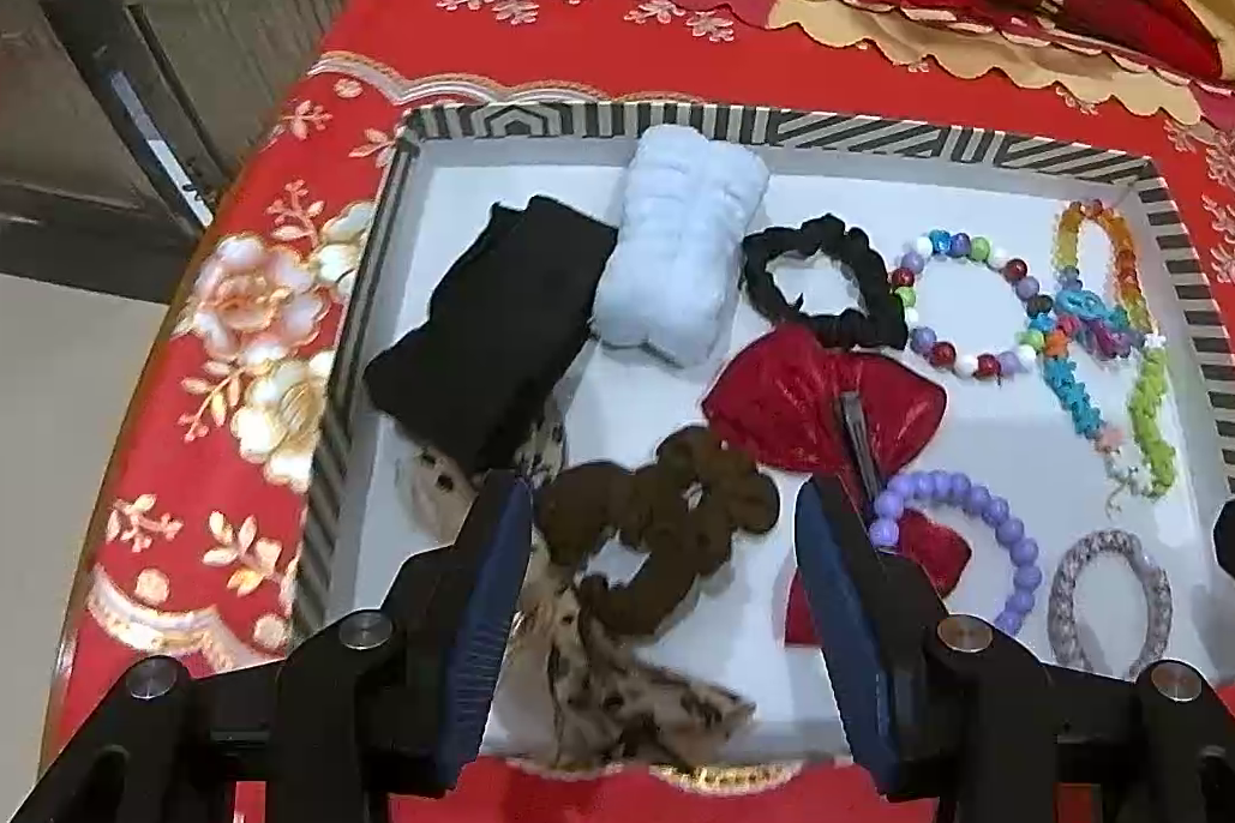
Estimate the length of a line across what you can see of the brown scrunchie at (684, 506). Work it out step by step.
Real size ~ 4.6 cm
Edge pixels: (606, 462), (707, 575)
Size in pixels = sqrt((707 - 606)**2 + (575 - 462)**2) = 152 px
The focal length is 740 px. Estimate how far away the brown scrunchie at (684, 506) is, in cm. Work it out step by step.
Distance from the camera = focal length * real size / size in pixels = 740 * 4.6 / 152 = 22.4 cm
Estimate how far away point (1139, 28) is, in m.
0.368
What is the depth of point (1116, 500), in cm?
23.7
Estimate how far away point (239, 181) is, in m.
0.287
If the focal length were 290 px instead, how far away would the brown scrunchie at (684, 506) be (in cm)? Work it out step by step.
Distance from the camera = focal length * real size / size in pixels = 290 * 4.6 / 152 = 8.8 cm
